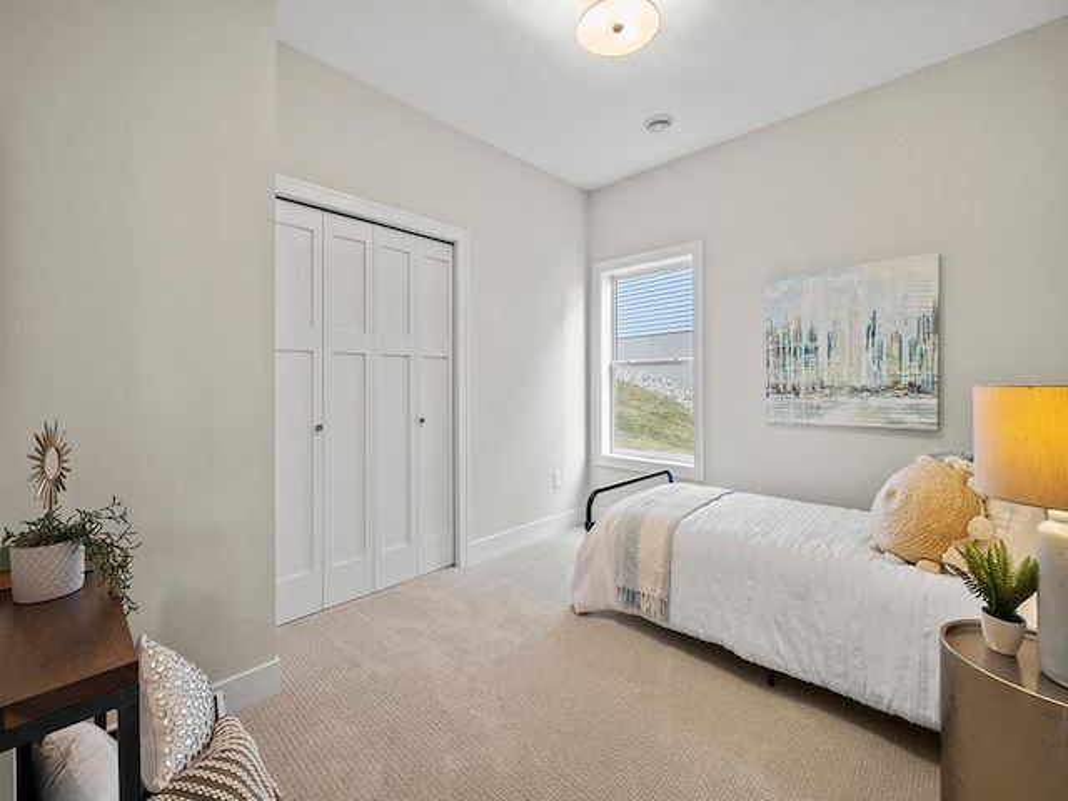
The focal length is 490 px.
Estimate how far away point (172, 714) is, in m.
1.178
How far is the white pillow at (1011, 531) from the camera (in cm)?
173.8
